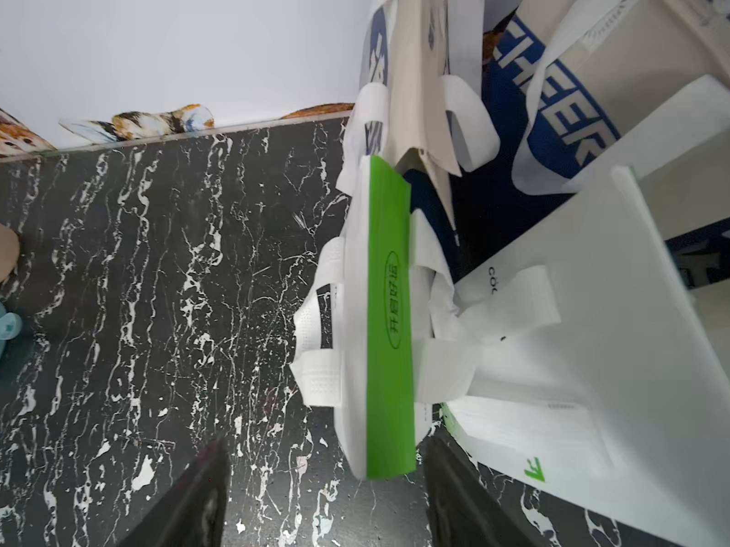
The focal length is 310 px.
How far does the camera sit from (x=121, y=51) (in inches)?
14.71

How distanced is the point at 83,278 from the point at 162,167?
0.684 ft

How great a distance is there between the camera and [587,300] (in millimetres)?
131

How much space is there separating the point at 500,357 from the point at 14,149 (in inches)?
34.83

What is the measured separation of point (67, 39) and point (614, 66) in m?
0.576

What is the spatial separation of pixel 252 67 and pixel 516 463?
1.608 feet

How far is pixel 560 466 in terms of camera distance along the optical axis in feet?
0.494

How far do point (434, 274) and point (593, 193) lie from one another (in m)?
0.066

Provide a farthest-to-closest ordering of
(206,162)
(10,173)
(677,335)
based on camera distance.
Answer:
(10,173) > (206,162) > (677,335)

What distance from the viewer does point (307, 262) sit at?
1.336 ft

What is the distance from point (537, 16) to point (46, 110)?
0.692 meters

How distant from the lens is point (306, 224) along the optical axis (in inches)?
16.57

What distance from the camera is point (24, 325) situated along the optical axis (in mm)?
429

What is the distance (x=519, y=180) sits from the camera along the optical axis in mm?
278

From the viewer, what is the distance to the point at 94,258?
44.4 centimetres

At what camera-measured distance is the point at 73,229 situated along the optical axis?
1.522 feet

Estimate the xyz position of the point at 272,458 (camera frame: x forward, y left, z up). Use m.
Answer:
(0.351, 0.110, -0.205)

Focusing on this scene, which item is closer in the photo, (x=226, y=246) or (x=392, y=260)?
(x=392, y=260)

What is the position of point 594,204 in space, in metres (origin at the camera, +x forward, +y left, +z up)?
(0.127, -0.085, 0.024)

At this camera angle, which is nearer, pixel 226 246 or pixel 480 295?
pixel 480 295

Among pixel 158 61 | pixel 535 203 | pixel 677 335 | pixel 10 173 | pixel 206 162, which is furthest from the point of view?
pixel 10 173

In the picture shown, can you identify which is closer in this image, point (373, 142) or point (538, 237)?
point (538, 237)

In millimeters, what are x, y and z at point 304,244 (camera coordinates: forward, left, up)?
(414, 84, 36)
